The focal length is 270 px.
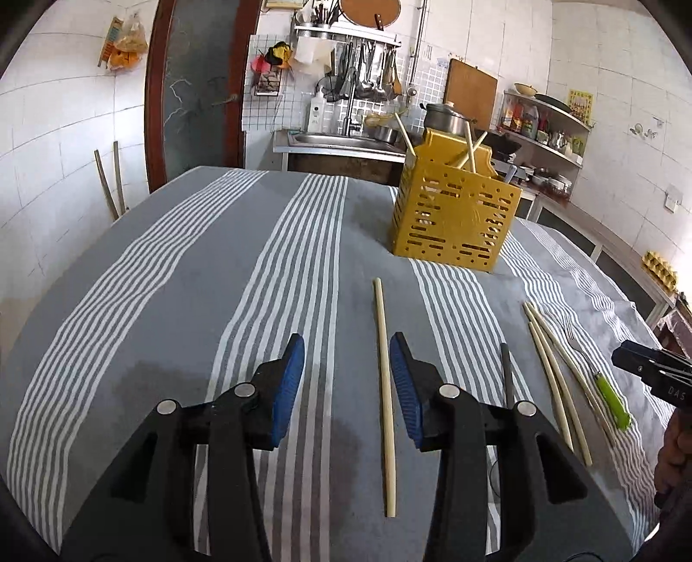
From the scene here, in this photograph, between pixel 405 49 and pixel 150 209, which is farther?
pixel 405 49

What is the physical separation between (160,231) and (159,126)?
1.45 meters

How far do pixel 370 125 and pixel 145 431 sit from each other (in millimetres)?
1625

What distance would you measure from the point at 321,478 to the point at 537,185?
2.10 m

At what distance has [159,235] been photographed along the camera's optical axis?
28.5 cm

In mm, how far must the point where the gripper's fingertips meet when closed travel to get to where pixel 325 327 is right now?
93

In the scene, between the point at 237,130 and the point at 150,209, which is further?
the point at 237,130

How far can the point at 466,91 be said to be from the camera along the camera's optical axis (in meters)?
1.36

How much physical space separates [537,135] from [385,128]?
123.9cm

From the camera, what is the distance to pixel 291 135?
1.17 metres

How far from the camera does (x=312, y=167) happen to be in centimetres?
104.5

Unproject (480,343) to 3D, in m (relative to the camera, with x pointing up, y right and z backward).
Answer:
(-0.066, 0.131, -0.230)

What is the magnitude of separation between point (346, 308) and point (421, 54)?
5.727 ft

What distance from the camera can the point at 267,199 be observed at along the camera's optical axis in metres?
0.42

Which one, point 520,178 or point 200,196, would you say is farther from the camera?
point 520,178

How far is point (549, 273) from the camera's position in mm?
368

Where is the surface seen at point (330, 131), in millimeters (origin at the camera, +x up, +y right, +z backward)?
(823, -88, -1365)

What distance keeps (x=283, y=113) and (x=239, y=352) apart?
1.49 metres

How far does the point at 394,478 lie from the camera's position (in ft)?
0.41

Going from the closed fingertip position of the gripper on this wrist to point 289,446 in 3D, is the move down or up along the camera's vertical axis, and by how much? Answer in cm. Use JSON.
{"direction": "down", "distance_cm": 7.0}

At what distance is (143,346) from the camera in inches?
6.50

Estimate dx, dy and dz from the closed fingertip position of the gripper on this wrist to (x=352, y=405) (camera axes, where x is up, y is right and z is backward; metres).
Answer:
(-0.054, 0.005, -0.036)

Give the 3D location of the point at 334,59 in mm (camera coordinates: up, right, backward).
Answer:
(1180, -58, -1104)

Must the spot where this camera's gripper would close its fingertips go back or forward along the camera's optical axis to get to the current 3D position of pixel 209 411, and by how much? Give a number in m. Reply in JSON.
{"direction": "back", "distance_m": 0.064}

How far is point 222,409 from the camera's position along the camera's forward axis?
0.07m

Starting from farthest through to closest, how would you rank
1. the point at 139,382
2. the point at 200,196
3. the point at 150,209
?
the point at 200,196 > the point at 150,209 > the point at 139,382

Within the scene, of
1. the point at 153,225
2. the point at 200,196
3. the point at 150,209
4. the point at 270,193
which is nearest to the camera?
the point at 153,225
